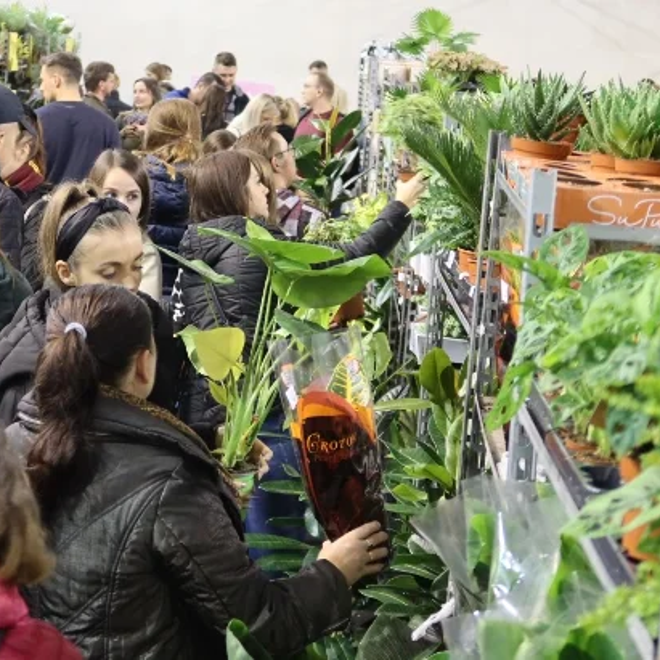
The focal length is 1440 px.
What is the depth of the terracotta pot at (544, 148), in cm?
267.2
